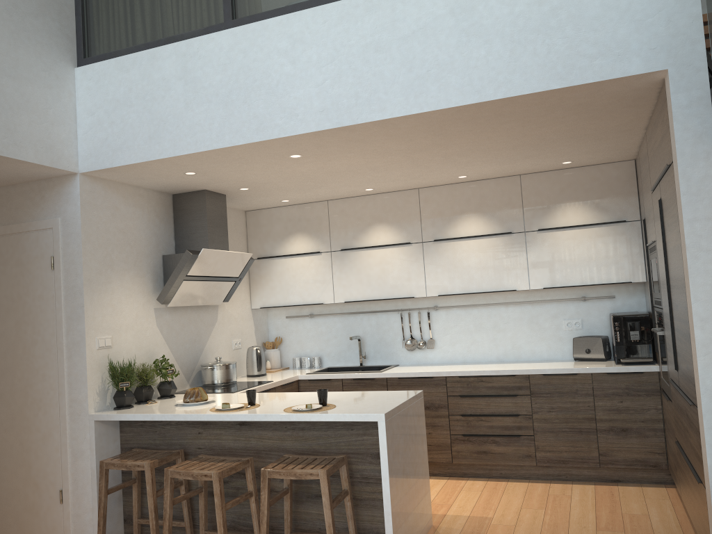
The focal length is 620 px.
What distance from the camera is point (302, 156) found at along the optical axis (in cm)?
397

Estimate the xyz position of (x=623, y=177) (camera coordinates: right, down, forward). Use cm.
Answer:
(207, -69, 477)

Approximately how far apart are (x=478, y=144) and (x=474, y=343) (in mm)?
2099

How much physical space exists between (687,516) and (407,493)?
1779 mm

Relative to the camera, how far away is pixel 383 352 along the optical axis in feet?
18.9

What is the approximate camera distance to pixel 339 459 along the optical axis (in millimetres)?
3350

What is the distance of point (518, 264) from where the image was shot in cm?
503

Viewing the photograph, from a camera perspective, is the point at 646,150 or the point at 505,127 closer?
the point at 505,127

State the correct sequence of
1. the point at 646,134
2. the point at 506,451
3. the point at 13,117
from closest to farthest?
the point at 13,117, the point at 646,134, the point at 506,451

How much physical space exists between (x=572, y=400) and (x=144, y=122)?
11.7 feet

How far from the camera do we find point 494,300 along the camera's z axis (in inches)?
213

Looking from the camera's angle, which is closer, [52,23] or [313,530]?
[313,530]

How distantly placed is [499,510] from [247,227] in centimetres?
338

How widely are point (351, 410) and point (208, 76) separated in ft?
6.98

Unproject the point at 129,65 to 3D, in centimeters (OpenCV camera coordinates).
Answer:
(-143, -127, 389)

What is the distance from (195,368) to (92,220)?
1.52 meters

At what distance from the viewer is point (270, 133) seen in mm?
3520

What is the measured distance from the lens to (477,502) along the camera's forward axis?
429cm

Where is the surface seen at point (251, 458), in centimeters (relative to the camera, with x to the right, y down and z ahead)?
(-60, 109, 351)

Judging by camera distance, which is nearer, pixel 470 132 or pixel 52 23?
pixel 470 132

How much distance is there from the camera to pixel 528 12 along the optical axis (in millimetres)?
3031

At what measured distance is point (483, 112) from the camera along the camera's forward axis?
10.7 ft

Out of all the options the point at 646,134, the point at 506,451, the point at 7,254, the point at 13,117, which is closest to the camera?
the point at 13,117
